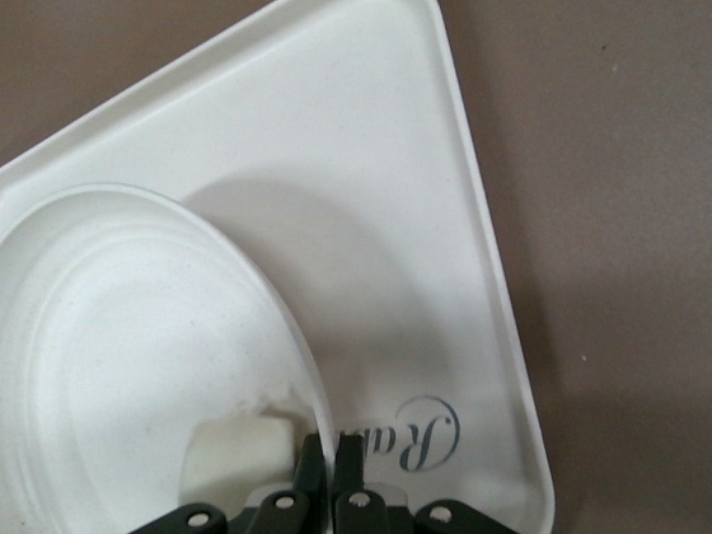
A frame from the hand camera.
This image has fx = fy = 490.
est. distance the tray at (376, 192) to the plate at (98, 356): 0.138 m
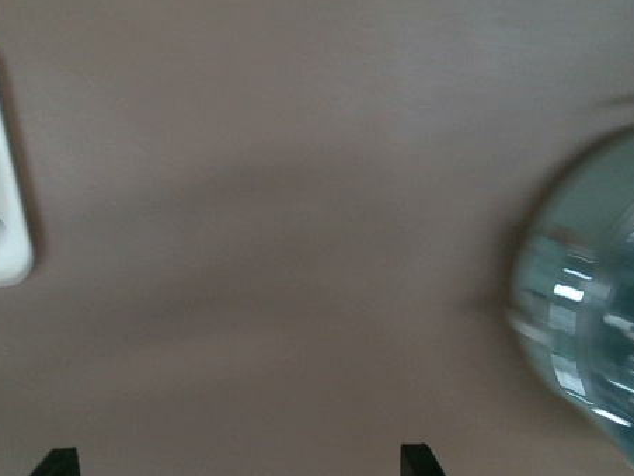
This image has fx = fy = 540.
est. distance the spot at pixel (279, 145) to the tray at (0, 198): 0.261 m
